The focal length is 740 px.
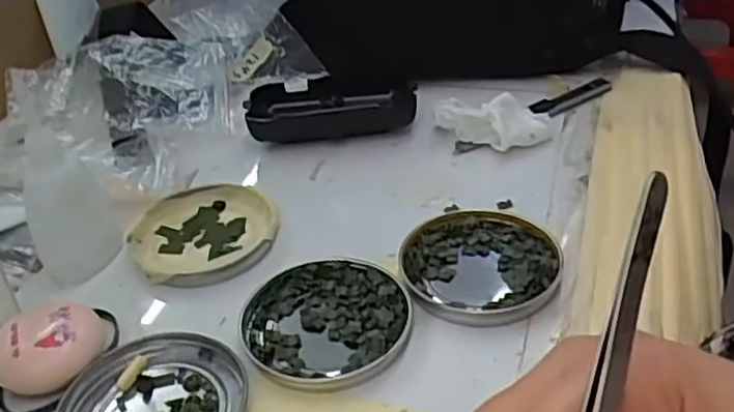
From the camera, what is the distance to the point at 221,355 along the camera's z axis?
337 mm

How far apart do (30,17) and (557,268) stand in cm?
44.6

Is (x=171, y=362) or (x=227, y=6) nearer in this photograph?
(x=171, y=362)

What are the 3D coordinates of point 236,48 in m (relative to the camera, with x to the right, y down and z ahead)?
(-0.104, -0.126, 0.589)

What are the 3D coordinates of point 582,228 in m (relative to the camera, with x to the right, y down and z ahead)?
(0.114, 0.012, 0.391)

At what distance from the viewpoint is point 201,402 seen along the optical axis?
31.7 centimetres

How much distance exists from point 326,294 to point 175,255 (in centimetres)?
9.4

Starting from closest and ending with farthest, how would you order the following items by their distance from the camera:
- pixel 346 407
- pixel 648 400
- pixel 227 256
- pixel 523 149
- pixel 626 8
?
pixel 648 400 < pixel 346 407 < pixel 227 256 < pixel 523 149 < pixel 626 8

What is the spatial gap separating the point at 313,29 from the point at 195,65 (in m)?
0.094

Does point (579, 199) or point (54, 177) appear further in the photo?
point (579, 199)

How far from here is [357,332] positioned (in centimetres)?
34.1

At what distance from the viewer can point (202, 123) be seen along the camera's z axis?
19.90 inches

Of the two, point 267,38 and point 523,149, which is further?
point 267,38

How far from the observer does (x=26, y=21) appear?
22.34 inches

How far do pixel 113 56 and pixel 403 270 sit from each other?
0.969 ft

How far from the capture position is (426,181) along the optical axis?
1.456ft

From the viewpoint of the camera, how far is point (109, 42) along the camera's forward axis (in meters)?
0.538

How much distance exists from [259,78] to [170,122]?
0.090 m

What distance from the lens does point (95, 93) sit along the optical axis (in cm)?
52.4

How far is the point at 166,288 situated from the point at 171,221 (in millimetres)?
56

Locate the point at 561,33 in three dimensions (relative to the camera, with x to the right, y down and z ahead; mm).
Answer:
(139, -124, 528)

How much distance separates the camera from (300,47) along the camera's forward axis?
0.552 m

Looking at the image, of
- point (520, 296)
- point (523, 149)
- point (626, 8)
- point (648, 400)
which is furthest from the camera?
point (626, 8)
